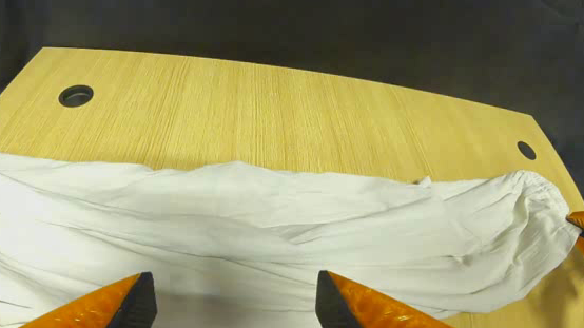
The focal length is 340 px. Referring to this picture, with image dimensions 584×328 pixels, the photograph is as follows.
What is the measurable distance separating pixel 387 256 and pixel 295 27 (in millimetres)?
392

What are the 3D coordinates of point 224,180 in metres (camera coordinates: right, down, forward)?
(-0.079, 0.023, 0.387)

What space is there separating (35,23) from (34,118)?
0.710ft

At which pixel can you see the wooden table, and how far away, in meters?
[248,93], 0.517 meters

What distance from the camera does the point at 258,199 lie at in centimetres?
38.9

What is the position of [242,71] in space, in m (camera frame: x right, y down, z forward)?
(-0.080, -0.179, 0.548)

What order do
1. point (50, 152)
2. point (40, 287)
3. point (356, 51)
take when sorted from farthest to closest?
point (356, 51) > point (50, 152) > point (40, 287)

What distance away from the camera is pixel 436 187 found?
438mm

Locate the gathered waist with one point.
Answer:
(538, 199)

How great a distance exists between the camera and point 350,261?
34.1 centimetres

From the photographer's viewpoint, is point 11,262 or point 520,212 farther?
point 520,212

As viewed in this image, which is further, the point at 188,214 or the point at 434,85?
the point at 434,85

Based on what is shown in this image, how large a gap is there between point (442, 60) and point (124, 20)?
556mm

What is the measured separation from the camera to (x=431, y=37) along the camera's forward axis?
1.634ft

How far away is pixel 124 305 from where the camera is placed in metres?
0.104

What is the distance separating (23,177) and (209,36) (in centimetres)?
37.2

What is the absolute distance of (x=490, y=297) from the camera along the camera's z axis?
0.312m

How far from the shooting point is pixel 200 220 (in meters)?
0.345

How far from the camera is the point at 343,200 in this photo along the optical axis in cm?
40.9
